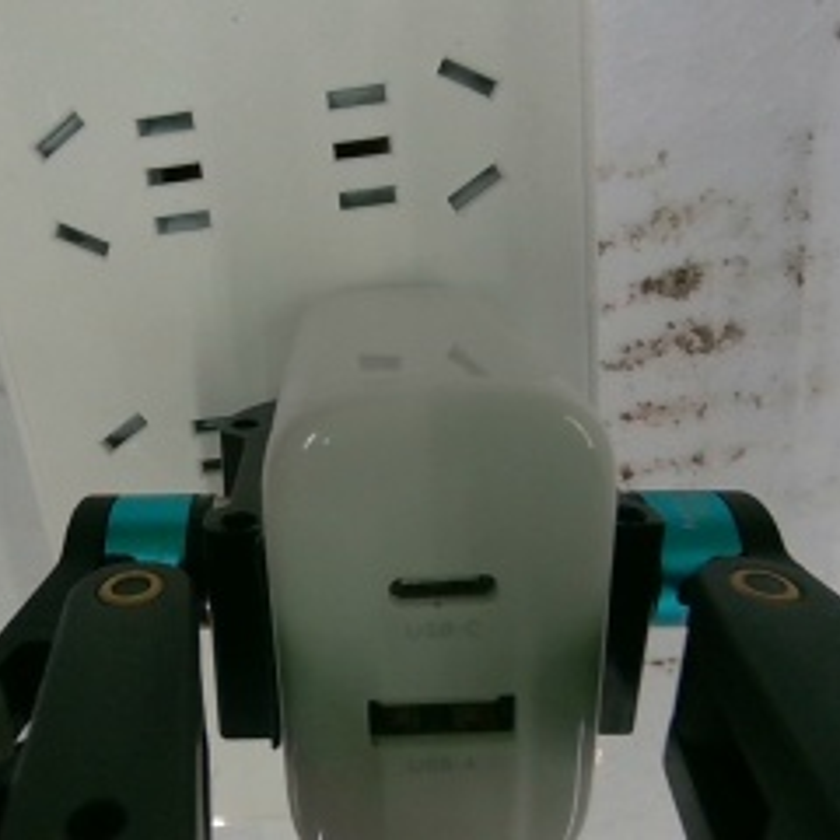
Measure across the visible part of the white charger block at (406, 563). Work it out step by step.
Real size: about 2.9 cm
Edge pixels: (271, 563), (607, 563)
Apparent size = 607 - 271 = 336 px
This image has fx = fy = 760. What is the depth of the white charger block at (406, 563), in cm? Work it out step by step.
Distance = focal length * real size / apparent size = 760 * 2.9 / 336 = 6.6 cm
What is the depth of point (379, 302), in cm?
9.5
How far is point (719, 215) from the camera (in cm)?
12.8
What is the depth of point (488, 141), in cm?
9.9
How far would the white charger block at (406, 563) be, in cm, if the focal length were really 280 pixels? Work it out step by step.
Distance = focal length * real size / apparent size = 280 * 2.9 / 336 = 2.4 cm
